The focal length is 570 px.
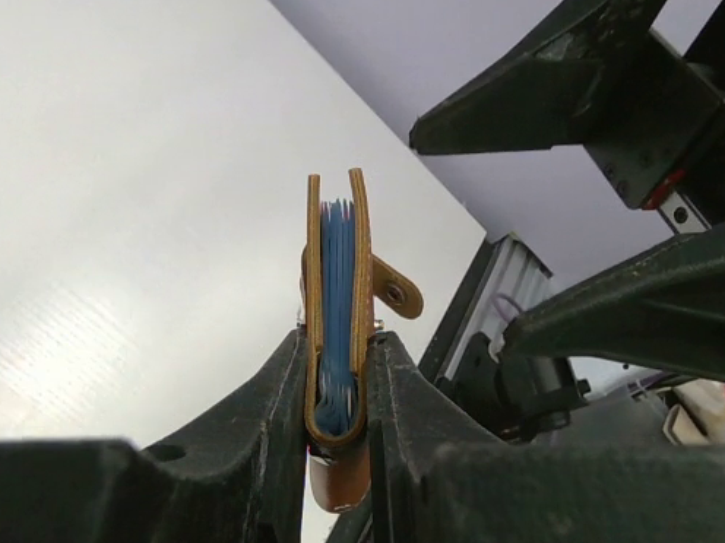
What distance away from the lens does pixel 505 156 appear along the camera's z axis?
2.487 feet

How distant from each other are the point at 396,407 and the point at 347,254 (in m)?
0.060

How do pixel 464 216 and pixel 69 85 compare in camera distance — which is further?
pixel 464 216

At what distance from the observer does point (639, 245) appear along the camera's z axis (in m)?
0.752

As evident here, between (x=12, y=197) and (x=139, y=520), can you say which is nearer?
(x=139, y=520)

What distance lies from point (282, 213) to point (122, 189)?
158mm

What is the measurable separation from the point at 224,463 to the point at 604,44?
0.186 meters

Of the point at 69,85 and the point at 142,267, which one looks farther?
the point at 69,85

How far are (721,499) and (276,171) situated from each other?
605mm

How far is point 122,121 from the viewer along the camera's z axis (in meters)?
0.526

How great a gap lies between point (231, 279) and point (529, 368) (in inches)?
11.15

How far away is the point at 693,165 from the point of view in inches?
7.72

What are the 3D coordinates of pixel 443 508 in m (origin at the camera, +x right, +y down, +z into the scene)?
(0.005, 0.014, 0.035)

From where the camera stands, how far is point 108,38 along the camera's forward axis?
561mm

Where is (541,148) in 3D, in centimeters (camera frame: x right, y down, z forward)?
(7.0, -4.8, 22.2)

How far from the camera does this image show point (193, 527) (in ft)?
0.158

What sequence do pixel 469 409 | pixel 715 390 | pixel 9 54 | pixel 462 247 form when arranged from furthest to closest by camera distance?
pixel 715 390 → pixel 462 247 → pixel 469 409 → pixel 9 54

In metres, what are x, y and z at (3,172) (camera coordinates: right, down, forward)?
(-0.275, -0.076, 0.441)

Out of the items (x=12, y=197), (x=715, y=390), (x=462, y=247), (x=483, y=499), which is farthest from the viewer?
(x=715, y=390)

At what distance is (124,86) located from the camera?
546mm

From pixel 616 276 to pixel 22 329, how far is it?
15.67 inches

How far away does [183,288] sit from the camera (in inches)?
19.18

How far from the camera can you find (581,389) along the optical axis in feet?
1.637
